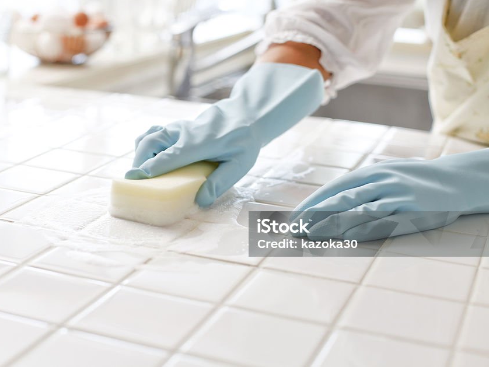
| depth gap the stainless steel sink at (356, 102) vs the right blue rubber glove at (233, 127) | 41.1 in |
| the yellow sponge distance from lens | 38.9 in |
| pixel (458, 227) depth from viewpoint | 39.7 in |
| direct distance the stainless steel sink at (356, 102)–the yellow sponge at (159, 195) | 48.1 in |
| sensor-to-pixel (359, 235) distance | 38.2 in |
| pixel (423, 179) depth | 39.9 in |
